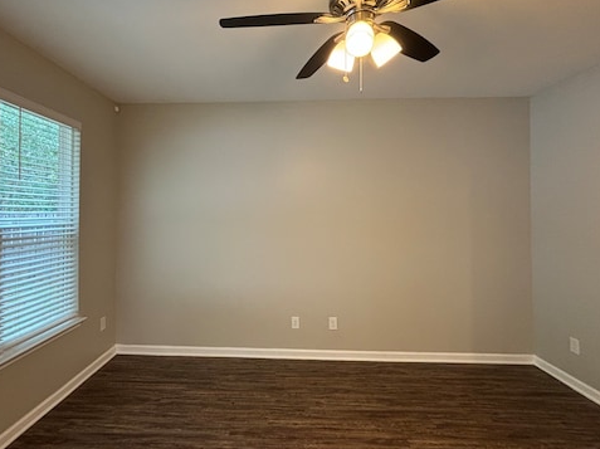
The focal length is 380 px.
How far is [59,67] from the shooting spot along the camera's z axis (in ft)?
8.86

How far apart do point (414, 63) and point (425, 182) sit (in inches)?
51.7

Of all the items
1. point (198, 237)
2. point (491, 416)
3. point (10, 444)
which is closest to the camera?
point (10, 444)

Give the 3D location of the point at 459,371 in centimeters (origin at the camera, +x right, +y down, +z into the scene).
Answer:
(141, 131, 363)

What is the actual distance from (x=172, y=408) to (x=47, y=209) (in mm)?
1725

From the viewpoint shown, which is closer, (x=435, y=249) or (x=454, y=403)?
(x=454, y=403)

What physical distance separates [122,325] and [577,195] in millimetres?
4224

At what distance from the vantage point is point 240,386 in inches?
124

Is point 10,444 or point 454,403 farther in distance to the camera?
point 454,403

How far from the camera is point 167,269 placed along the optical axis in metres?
3.79

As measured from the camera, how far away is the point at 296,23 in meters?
1.62

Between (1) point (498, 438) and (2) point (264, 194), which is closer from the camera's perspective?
(1) point (498, 438)

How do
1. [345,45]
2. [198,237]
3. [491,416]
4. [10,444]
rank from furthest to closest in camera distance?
1. [198,237]
2. [491,416]
3. [10,444]
4. [345,45]

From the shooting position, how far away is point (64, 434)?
2.36m

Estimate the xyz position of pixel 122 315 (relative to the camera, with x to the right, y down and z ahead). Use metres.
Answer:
(-1.81, 0.92, 3.78)

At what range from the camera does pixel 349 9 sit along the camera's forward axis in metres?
1.61

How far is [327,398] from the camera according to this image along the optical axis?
302 cm

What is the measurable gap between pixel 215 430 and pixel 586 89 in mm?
3675

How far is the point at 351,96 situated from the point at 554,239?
217 centimetres

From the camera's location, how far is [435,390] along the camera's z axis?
323 cm

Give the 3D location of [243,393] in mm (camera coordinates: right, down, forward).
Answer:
(-457, 1320, 3038)

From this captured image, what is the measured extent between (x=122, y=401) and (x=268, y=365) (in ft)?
4.30

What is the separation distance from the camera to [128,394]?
2925 mm
